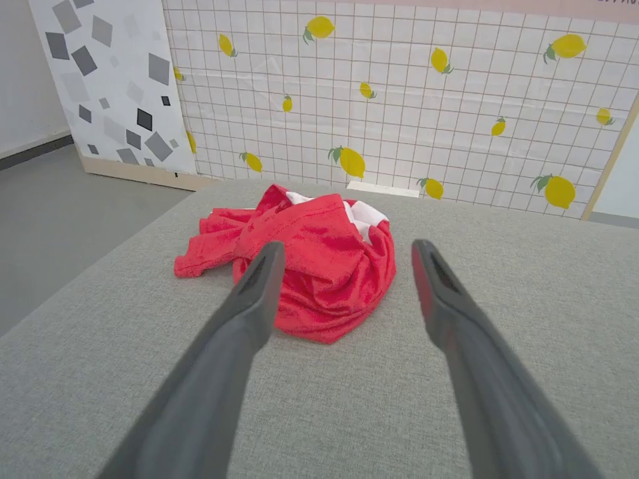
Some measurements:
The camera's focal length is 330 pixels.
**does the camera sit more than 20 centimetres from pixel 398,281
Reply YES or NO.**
YES

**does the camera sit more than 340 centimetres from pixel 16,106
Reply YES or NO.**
NO

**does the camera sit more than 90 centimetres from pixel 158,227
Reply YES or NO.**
NO

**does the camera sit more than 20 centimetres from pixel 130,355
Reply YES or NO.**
YES

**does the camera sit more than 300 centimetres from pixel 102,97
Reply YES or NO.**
NO

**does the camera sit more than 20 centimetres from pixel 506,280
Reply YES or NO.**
YES

